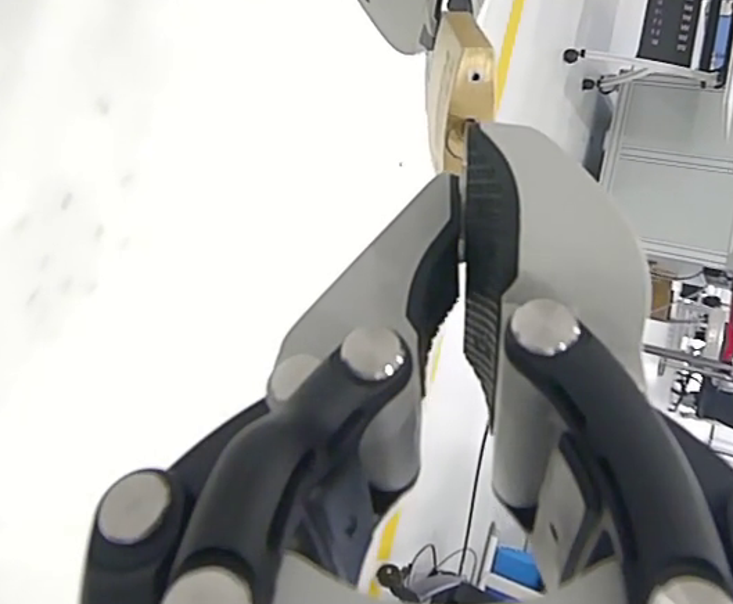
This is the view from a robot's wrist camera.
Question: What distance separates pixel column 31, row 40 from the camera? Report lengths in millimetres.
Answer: about 288 millimetres

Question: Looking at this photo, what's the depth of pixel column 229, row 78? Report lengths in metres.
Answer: about 0.380 metres

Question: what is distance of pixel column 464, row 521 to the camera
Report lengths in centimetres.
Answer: about 259.2 centimetres

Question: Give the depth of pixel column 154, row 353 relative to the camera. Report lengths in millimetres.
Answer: about 391 millimetres

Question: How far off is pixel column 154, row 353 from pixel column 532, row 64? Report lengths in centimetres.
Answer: about 219.3 centimetres

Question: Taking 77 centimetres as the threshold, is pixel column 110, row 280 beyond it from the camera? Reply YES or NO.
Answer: NO

